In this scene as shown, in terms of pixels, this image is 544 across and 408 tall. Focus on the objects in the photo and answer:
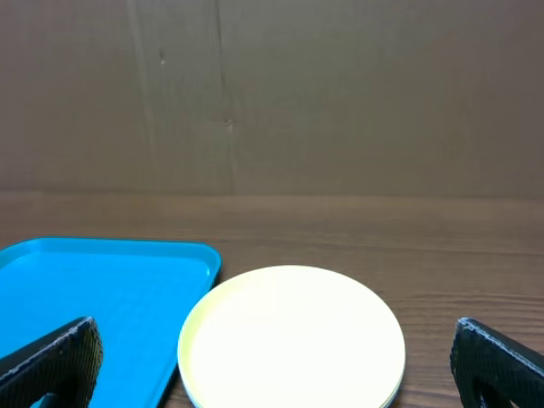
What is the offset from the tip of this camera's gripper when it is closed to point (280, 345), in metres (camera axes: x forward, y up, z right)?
(0.225, -0.088, 0.007)

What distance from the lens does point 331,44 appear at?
1.766 ft

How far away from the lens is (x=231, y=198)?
64.0 cm

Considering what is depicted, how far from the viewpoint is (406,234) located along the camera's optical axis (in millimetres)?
505

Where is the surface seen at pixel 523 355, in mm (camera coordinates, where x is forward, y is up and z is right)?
(70, -29, 49)

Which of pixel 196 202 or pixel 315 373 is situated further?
pixel 196 202

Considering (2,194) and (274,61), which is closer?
(274,61)

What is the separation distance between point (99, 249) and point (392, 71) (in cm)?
48.5

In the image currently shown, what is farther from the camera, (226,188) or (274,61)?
(226,188)

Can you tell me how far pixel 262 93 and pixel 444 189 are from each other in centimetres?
33.7

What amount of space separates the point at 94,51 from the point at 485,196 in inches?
26.88

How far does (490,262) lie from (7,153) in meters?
0.839

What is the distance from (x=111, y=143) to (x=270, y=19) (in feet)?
1.157

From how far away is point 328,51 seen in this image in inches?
21.37

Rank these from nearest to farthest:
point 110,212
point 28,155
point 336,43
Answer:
1. point 336,43
2. point 110,212
3. point 28,155

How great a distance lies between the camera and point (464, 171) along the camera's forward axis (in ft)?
1.917

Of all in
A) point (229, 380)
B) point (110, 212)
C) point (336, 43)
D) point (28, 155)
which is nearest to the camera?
point (229, 380)

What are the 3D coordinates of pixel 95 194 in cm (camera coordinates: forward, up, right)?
(69.3, 1.8, -33.2)

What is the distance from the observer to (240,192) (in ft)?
2.175

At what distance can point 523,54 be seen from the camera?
50.4cm

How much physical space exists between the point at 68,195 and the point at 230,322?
511 millimetres

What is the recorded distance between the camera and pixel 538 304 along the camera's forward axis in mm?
364

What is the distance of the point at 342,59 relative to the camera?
0.544 meters

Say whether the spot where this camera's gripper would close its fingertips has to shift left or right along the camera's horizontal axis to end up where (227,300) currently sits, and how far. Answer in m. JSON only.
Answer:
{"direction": "left", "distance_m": 0.044}

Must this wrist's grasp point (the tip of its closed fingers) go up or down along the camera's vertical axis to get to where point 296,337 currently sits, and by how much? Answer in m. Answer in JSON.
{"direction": "down", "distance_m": 0.084}

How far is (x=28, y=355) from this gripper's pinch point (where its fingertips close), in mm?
53

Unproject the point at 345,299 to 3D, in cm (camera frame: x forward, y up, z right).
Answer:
(35.3, -9.2, 7.0)
